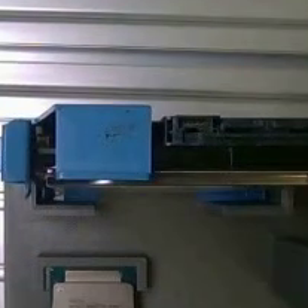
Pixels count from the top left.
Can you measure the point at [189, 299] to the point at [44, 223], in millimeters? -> 87 mm
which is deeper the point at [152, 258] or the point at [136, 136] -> The point at [152, 258]
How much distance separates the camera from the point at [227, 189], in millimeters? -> 303 mm
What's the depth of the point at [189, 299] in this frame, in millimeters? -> 313 mm
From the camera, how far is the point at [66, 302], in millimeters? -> 292 mm
